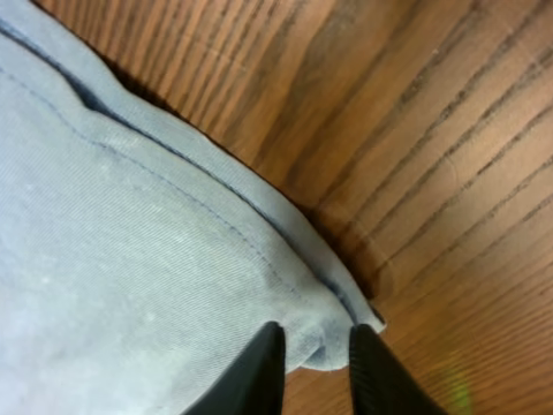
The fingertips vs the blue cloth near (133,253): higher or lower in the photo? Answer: Lower.
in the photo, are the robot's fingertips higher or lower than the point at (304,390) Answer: Higher.
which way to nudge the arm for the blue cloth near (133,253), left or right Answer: Left.
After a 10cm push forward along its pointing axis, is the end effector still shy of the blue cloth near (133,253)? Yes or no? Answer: No.
